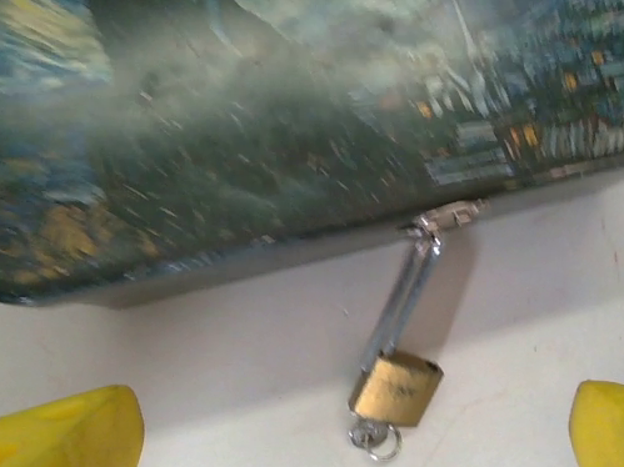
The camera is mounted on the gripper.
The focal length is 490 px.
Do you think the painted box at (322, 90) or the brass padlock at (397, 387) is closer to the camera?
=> The painted box, I think.
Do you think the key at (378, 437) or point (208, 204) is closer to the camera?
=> Point (208, 204), I think.
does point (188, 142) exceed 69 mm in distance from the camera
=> Yes
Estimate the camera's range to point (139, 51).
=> About 13.0 cm.
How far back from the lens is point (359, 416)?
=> About 18.8 cm from the camera.
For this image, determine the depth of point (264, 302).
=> Its depth is about 20.5 cm.
